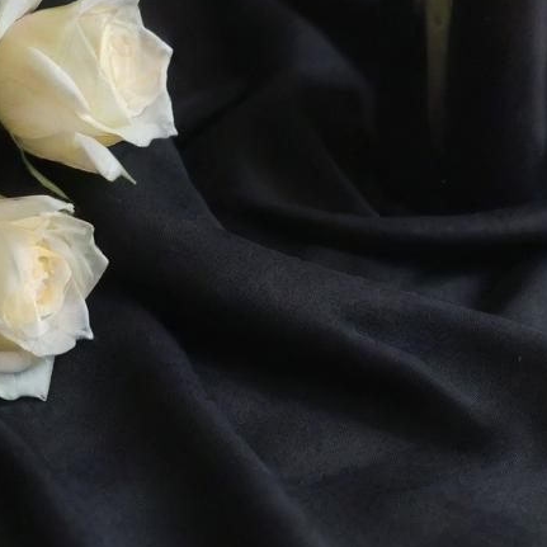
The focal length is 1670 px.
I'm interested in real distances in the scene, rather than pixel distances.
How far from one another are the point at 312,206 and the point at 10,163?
163mm

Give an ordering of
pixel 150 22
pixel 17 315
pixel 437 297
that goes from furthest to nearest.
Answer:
pixel 150 22 → pixel 437 297 → pixel 17 315

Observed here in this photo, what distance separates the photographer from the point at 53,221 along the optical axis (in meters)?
0.68

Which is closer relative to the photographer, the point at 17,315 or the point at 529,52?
the point at 17,315

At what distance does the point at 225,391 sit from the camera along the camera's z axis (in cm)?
72

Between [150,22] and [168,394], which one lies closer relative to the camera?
[168,394]

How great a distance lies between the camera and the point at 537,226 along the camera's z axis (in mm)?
800

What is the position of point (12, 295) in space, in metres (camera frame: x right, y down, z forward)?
(-0.10, 0.01, 0.66)

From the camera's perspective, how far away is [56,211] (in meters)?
0.68

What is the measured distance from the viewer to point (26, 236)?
2.18ft

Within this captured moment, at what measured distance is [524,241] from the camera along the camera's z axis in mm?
804

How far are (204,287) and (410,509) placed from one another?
14 centimetres

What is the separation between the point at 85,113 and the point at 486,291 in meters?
0.22

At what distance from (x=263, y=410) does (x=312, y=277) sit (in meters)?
0.06

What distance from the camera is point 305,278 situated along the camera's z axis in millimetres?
729

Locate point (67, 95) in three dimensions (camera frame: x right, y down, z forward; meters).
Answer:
(-0.09, -0.07, 0.70)

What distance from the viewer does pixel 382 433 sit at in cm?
69

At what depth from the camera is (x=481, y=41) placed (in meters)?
0.81

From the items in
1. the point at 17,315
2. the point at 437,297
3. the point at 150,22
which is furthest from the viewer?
the point at 150,22

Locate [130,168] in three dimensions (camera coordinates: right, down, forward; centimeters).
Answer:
(-7, -5, 80)

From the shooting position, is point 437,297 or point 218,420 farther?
point 437,297

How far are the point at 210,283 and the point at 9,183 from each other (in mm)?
114

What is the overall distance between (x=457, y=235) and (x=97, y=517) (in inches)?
9.8
